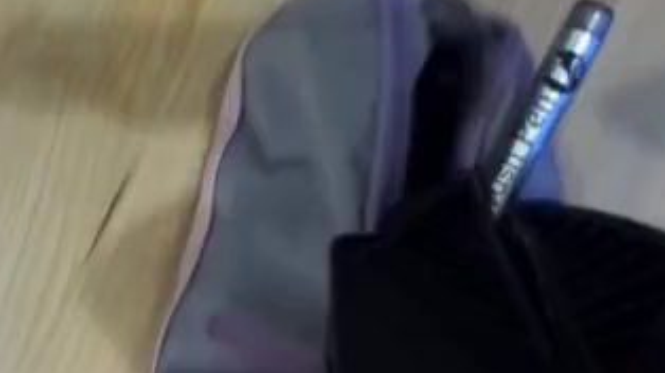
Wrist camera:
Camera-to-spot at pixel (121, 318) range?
about 25 cm
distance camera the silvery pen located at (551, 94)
about 19 cm
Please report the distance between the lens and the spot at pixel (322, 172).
about 20 cm
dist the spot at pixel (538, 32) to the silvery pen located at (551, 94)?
about 10 cm
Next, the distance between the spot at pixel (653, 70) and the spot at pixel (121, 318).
about 21 cm
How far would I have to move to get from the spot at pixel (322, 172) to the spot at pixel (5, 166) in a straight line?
about 11 cm
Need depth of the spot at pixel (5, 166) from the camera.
about 25 cm
